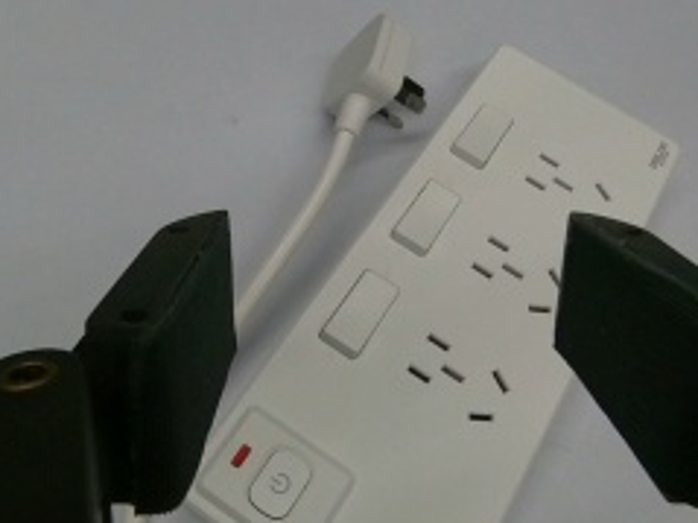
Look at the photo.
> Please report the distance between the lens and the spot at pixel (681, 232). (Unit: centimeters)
26.5 cm
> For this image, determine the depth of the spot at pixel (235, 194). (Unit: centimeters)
24.7 cm
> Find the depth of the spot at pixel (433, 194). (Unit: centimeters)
22.8 cm
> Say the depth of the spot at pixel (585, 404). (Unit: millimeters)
229 mm
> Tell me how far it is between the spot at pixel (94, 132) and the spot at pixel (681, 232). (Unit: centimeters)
24.4 cm
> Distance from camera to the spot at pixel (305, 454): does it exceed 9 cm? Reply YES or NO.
YES
